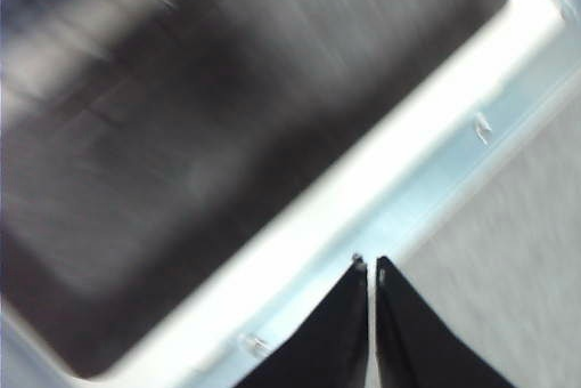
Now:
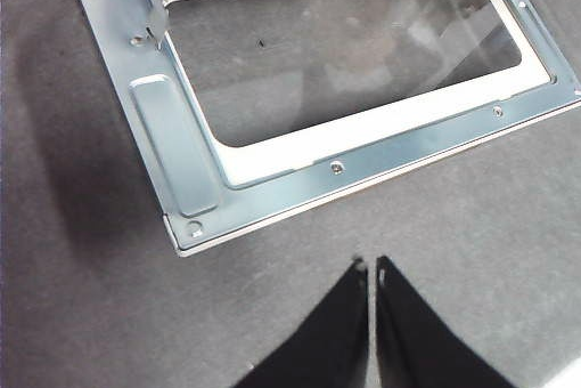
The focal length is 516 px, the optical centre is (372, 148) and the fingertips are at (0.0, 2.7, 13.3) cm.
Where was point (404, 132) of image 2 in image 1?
[348, 228]
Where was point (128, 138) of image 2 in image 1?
out of view
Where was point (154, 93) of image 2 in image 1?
out of view
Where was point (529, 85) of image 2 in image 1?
[525, 48]
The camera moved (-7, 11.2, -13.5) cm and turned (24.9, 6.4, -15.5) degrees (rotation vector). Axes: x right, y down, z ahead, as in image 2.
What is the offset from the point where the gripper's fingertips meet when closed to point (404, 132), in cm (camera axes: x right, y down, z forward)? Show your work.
Match in image 1: (348, 228)
Lens distortion: small
With the camera's turn undone = (348, 228) rotated by (-24.9, -6.4, 15.5) degrees = (220, 472)
Parallax in y = 472 − 132 = 340 px
Pixels from centre = 472 − 148 = 324 px
Depth = (focal length × move down − pixels from centre × move ahead) ÷ parallax = (516 × 11.2 − 324 × (-13.5)) ÷ 340 = (5779.2 − (-4374)) ÷ 340 = 10153.2 ÷ 340 = 29.9 cm
Right of the camera = (x − centre x) × depth ÷ focal length = (404 − 372) × 29.9 ÷ 516 = 1.9 cm
Down from the camera = (y − centre y) × depth ÷ focal length = (132 − 148) × 29.9 ÷ 516 = -0.9 cm
From the fingertips = (right, down, depth) − fingertips = (1.9, -0.9, 29.9) − (0.0, 2.7, 13.3) = (1.9, -3.6, 16.6) cm
Is that point where the fingertips would close? no
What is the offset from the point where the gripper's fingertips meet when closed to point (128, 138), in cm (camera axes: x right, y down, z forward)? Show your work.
Match in image 1: out of view, so can't triangulate
Depth by eye ≈ 27.0 cm
Right of the camera = (x − centre x) × depth ÷ focal length = (128 − 372) × 27.0 ÷ 516 = -12.8 cm
Down from the camera = (y − centre y) × depth ÷ focal length = (138 − 148) × 27.0 ÷ 516 = -0.5 cm
From the fingertips = (right, down, depth) − fingertips = (-12.8, -0.5, 27.0) − (0.0, 2.7, 13.3) = (-12.8, -3.2, 13.7) cm
Is that point where the fingertips would close? no
